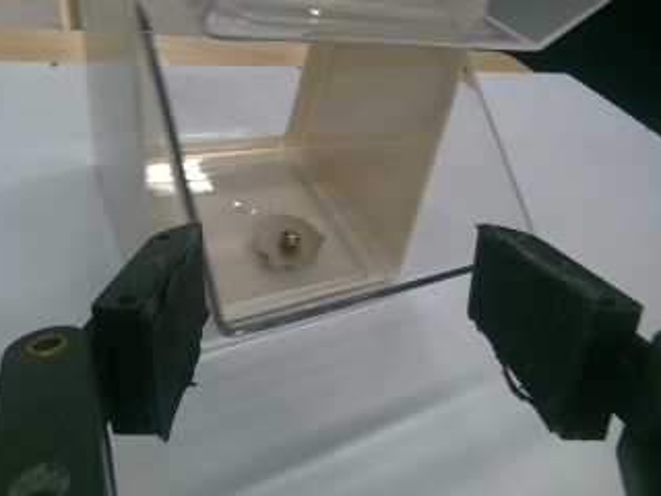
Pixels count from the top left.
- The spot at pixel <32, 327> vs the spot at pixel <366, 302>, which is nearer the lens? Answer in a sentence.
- Comparing the spot at pixel <32, 327> with the spot at pixel <366, 302>, the nearer to the camera is the spot at pixel <32, 327>.
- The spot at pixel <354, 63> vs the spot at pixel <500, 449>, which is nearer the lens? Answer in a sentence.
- Comparing the spot at pixel <354, 63> with the spot at pixel <500, 449>, the nearer to the camera is the spot at pixel <500, 449>.
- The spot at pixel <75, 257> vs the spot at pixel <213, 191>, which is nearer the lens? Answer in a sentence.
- Comparing the spot at pixel <75, 257> with the spot at pixel <213, 191>, the nearer to the camera is the spot at pixel <75, 257>.
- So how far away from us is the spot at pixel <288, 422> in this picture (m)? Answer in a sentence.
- The spot at pixel <288, 422> has a depth from the camera of 0.179 m.
